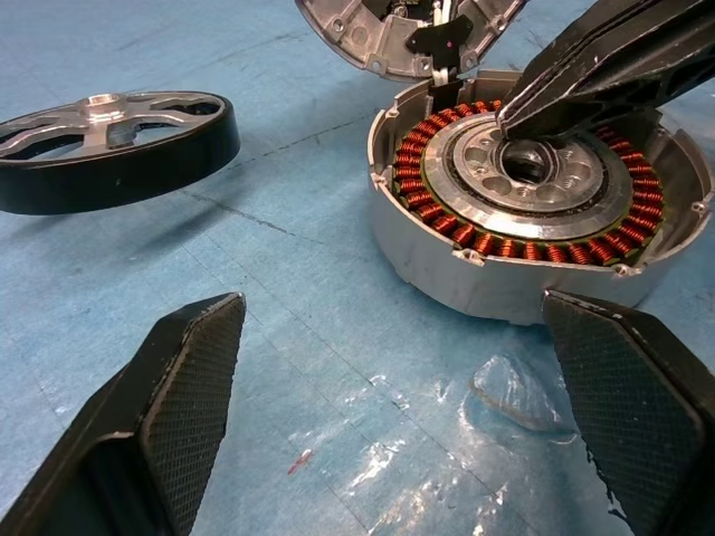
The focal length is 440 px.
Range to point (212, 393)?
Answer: about 3.3 in
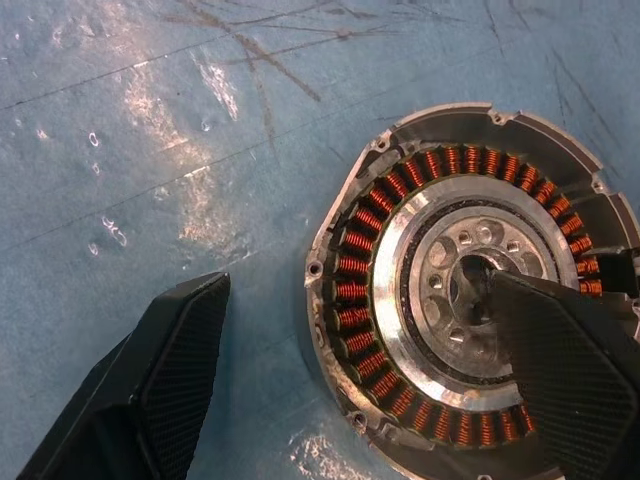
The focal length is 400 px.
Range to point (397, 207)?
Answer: about 4.1 in
